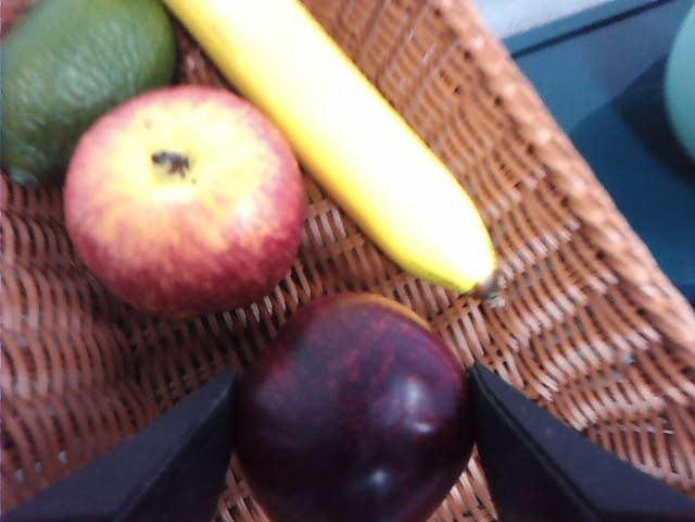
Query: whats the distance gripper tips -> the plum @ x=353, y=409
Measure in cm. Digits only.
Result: 2.1
